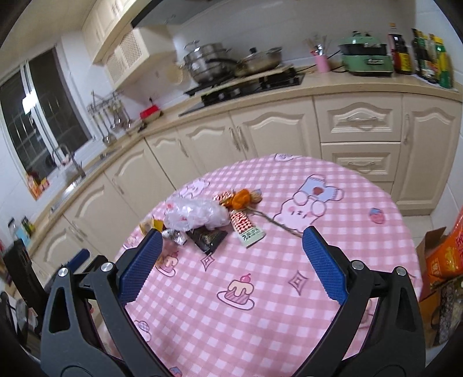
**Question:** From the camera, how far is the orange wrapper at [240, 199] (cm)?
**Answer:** 30.2 centimeters or so.

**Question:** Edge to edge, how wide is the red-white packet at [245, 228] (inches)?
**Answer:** Just about 1.2 inches.

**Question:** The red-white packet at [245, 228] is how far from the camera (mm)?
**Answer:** It's roughly 277 millimeters from the lens.

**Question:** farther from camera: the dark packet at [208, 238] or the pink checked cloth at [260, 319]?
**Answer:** The more distant is the dark packet.

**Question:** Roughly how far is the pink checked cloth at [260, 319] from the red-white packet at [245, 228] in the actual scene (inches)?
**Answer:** About 5.7 inches.

